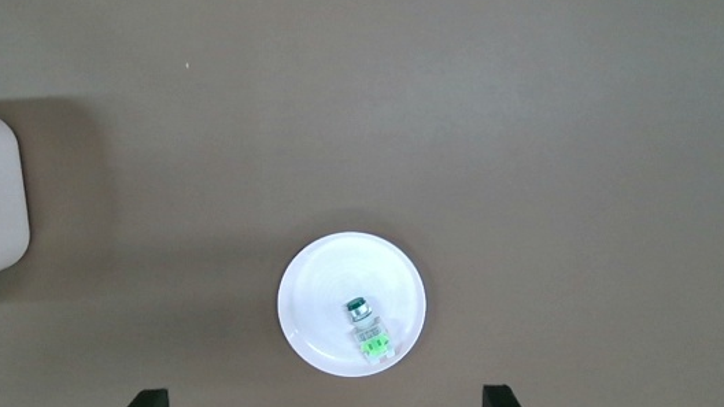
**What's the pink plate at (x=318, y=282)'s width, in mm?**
186 millimetres

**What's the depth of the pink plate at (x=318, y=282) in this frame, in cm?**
67.0 centimetres

